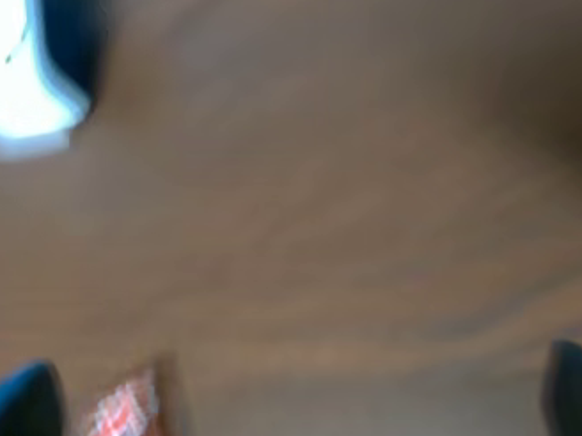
How far away does the spot at [57, 332] sit from the point where this was shot?

The spot at [57, 332] sits about 38.6 cm away.

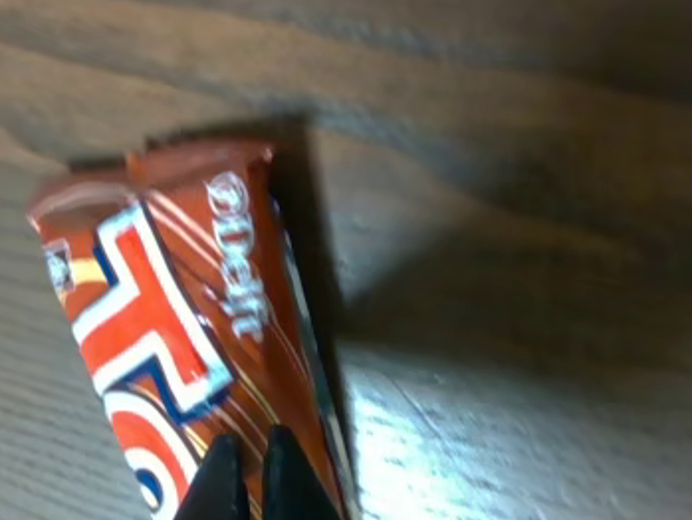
How far away does the spot at [691, 503] sit from the point where this was shot?

The spot at [691, 503] sits about 10.7 cm away.

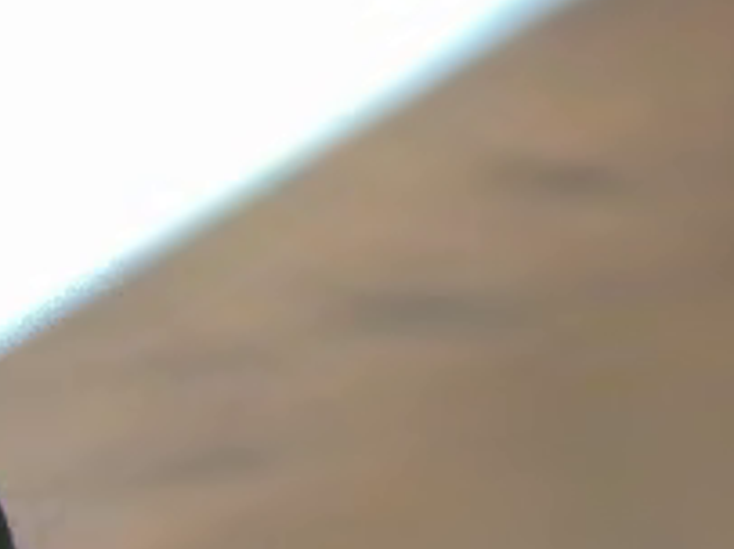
How far away does the spot at [500, 110] sit from the point where this was shot?

The spot at [500, 110] sits about 43.6 cm away.

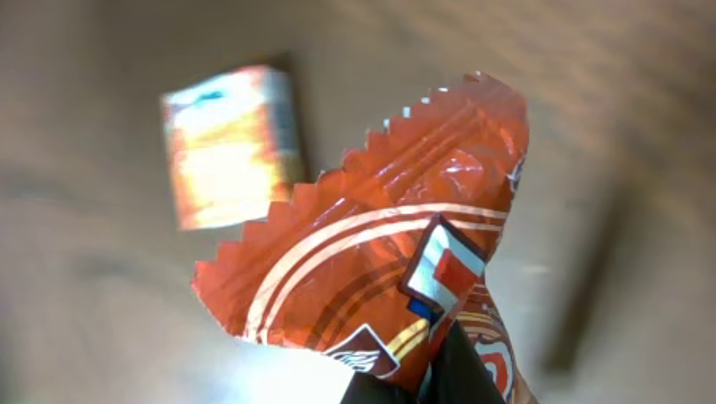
How far away does the spot at [577, 121] sit from the point where this was shot?

The spot at [577, 121] sits about 21.7 cm away.

